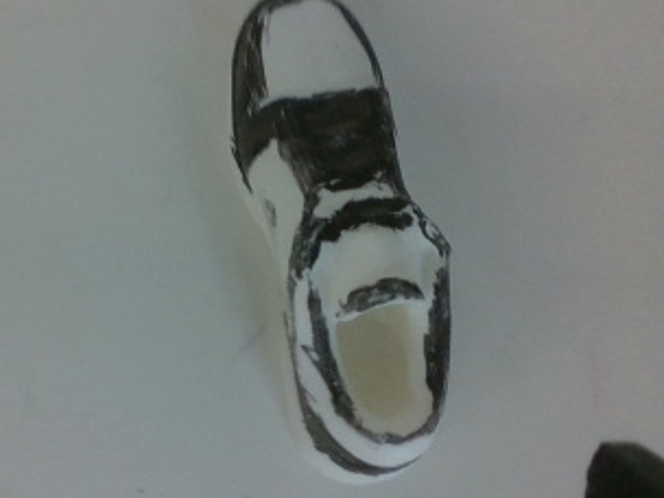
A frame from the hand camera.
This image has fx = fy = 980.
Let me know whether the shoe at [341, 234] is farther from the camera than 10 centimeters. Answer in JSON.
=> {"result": true}
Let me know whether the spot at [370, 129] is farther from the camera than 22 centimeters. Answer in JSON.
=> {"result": true}
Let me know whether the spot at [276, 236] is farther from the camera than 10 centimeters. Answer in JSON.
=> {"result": true}
